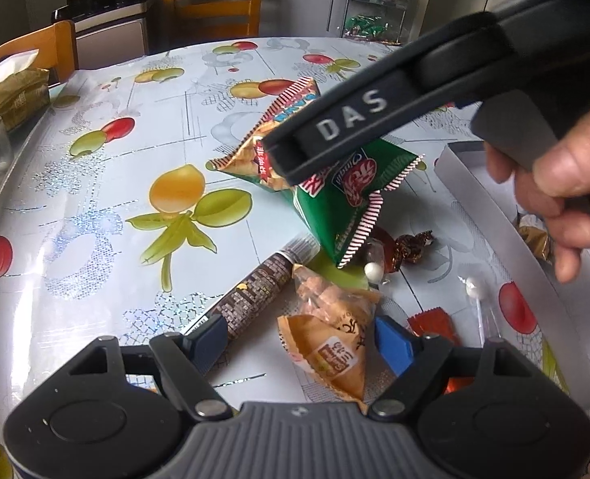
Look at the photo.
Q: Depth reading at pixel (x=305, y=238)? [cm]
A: 22.3 cm
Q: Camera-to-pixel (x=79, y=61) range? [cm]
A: 73.6 cm
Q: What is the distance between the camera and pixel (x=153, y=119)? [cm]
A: 32.5 cm
